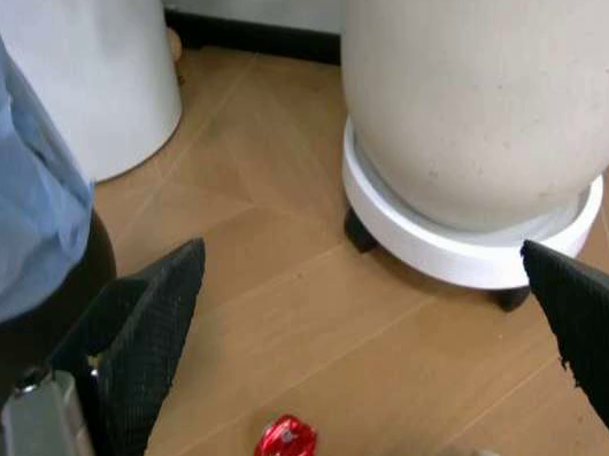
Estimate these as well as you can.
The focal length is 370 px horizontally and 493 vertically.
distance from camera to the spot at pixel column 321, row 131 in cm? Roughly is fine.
81 centimeters
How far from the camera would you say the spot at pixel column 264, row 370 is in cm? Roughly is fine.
50 centimeters
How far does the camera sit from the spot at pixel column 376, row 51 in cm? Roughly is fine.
42 centimeters
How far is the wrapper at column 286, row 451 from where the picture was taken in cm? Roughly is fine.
39 centimeters
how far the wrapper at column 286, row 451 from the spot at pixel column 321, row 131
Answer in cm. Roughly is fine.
54 centimeters
